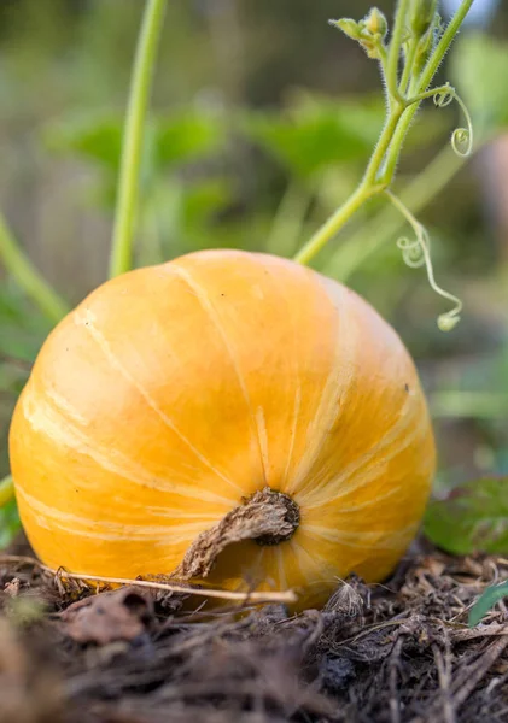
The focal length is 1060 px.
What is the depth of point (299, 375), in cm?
57.3
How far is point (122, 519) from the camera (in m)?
0.562
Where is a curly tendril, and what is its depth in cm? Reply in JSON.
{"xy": [424, 258], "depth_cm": 63.6}
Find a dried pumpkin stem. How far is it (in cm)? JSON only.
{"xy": [240, 527], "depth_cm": 53.5}
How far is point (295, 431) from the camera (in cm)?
56.6
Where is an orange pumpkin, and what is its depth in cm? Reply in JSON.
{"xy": [223, 428], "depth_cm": 55.9}
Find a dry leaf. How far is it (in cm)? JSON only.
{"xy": [109, 617], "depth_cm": 47.6}
